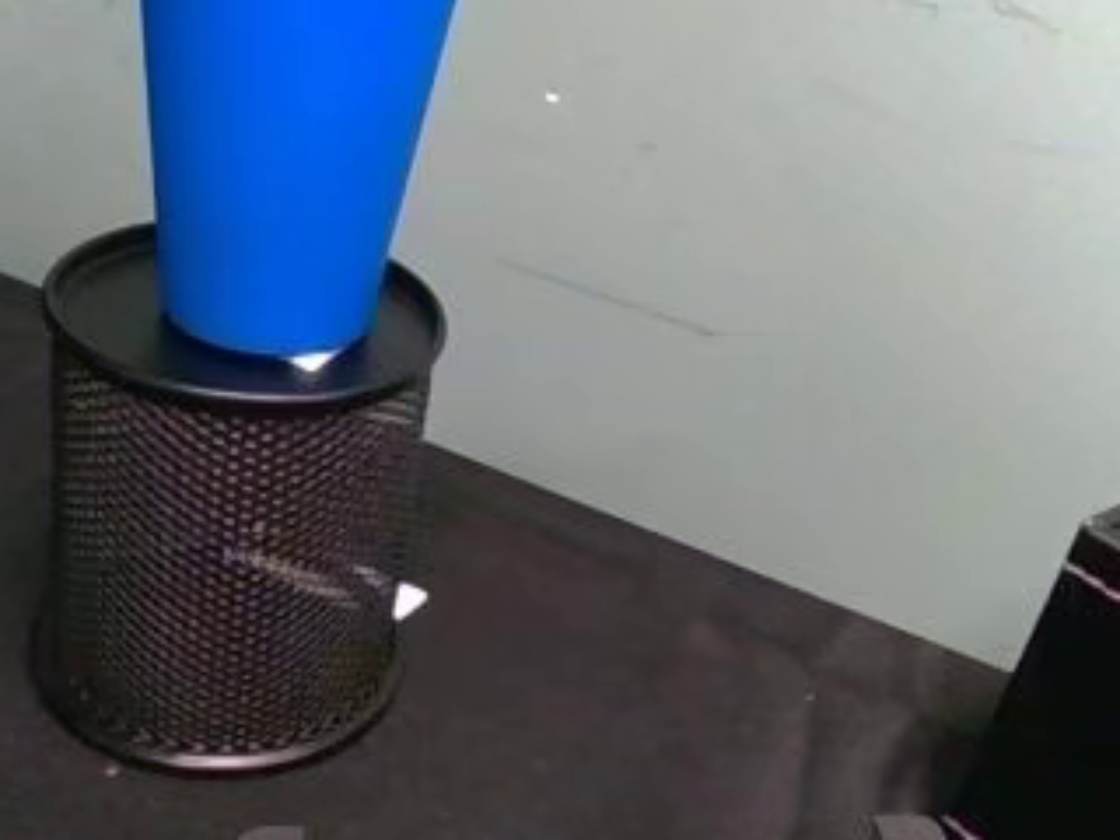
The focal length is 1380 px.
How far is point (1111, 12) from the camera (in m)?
0.54
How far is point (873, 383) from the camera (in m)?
0.65
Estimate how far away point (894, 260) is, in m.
0.62
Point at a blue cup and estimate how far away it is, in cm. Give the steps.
Location: (292, 8)
Edge pixels: (148, 101), (414, 143)
Size in pixels = sqrt((414 - 148)^2 + (143 - 101)^2) = 269 px
Actual size ≈ 5.0 cm
Depth = focal length * actual size / size in pixels = 1380 * 5.0 / 269 = 25.7 cm
